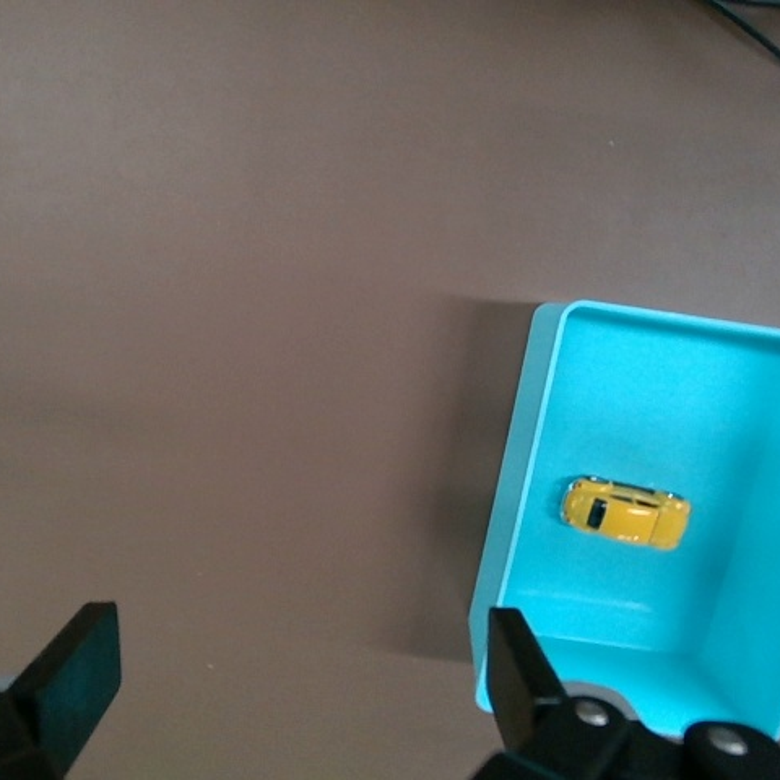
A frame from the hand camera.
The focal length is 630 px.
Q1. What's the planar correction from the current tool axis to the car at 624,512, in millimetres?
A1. The gripper should go 239 mm right and 79 mm down.

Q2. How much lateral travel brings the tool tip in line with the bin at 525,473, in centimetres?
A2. Should be 13.6 cm right.

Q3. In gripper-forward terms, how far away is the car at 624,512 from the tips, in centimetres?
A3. Still 34.0 cm.

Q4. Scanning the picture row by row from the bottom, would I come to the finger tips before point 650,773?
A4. No.

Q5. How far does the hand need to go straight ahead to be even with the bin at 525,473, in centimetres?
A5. Around 27.4 cm to go.

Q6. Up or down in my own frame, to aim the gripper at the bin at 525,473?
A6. To aim directly at the bin at 525,473, the end effector must shift, in its own frame, down.

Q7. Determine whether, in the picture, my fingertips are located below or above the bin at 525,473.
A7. In the picture, the fingertips are below the bin at 525,473.

